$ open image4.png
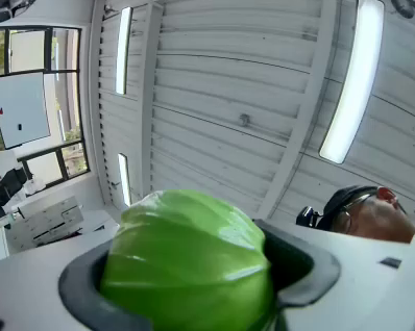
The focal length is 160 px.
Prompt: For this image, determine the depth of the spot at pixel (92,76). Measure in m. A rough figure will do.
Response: ~2.5 metres.

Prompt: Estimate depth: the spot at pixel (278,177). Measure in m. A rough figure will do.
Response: ~1.6 metres.

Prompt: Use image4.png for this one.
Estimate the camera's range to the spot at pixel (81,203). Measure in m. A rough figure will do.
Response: ~3.5 metres.

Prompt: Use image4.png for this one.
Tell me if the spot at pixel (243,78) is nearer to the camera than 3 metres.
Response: Yes.

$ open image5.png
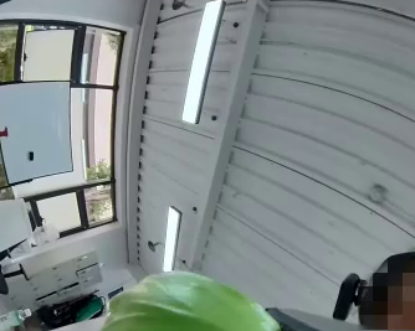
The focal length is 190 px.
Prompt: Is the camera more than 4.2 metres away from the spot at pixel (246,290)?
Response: No.

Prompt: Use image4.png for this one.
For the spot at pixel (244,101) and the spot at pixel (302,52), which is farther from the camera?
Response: The spot at pixel (244,101).

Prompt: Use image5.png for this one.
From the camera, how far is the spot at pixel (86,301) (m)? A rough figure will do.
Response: ~2.8 metres.

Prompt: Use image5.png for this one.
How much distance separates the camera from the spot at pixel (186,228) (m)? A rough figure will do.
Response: ~2.6 metres.

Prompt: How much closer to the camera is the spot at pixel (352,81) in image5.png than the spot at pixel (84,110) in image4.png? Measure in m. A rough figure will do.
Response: 1.6 metres.

